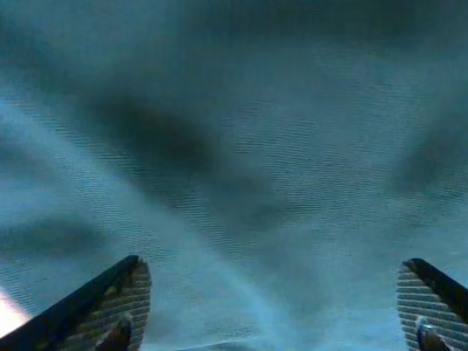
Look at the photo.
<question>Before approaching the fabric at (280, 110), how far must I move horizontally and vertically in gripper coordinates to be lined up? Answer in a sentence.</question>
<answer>The sideways and vertical offset from the gripper's axis to the fabric at (280, 110) is 0.2 centimeters to the right and 3.7 centimeters up.</answer>
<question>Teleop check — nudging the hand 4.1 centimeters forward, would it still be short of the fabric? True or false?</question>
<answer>False.</answer>
